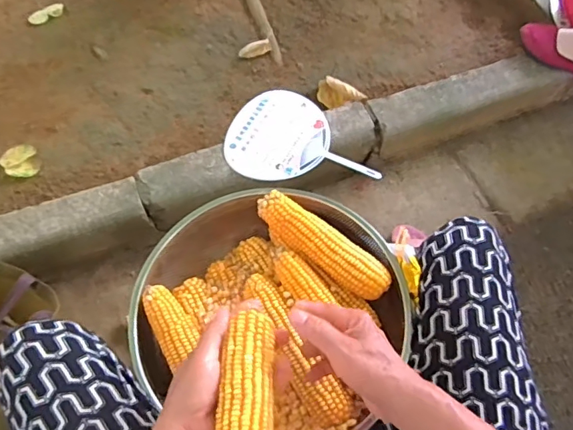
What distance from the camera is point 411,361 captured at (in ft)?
1.673

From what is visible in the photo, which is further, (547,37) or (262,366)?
(547,37)

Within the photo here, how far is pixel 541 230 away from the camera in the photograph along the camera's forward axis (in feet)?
3.318

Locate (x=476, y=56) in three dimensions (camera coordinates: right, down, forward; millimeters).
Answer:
(462, -386, 1194)

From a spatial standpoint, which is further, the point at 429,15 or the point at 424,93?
the point at 429,15

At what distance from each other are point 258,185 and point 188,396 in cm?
59.4

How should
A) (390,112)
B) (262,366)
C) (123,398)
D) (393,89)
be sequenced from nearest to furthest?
(262,366) → (123,398) → (390,112) → (393,89)

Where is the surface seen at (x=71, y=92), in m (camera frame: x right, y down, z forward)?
(-0.510, -0.290, 1.161)

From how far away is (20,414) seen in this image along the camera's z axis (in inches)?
17.48

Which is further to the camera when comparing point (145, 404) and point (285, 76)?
point (285, 76)

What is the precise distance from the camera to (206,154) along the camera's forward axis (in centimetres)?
97.5

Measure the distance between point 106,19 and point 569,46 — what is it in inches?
43.98

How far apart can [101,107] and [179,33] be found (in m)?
0.287

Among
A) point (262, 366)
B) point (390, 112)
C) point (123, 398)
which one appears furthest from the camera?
point (390, 112)

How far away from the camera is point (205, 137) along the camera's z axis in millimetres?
1103

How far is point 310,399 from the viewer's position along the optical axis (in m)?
0.518

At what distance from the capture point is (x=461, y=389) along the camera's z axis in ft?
1.516

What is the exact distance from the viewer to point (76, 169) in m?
1.060

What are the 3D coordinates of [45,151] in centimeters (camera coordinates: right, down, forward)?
(-53.2, -13.9, 108.4)

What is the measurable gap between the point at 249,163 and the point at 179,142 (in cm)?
22.8

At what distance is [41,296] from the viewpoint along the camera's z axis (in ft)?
2.700

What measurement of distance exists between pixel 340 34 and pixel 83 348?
1.025 m

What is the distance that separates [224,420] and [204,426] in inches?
0.86
